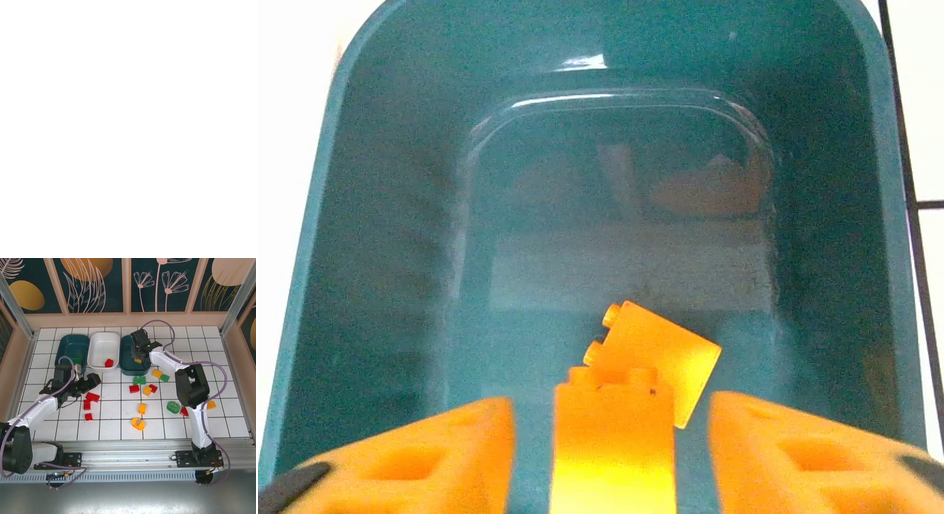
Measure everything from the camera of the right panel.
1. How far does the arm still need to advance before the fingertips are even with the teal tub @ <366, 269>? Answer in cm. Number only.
6
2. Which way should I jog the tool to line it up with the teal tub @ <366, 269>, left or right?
left
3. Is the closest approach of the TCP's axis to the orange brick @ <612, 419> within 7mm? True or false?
False.
